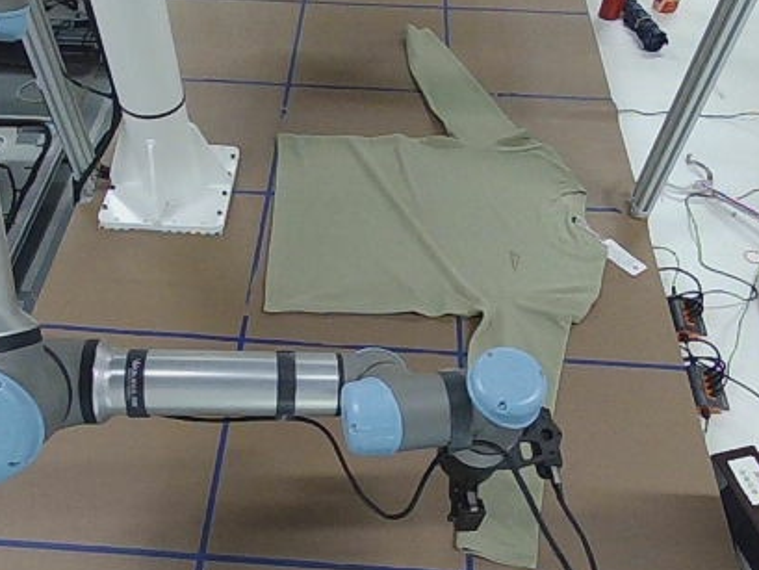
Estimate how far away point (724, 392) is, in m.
1.289
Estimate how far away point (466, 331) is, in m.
1.262
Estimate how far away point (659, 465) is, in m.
1.111
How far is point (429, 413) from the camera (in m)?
0.649
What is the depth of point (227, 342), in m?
1.250
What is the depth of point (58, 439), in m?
1.133
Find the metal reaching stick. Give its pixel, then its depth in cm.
(735, 208), 160.5 cm
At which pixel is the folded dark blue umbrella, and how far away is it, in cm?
(635, 15), 204.4 cm
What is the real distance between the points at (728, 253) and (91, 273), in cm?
136.3
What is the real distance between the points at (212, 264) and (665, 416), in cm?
87.2
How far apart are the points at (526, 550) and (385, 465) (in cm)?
24.9
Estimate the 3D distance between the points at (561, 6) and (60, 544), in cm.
190.3
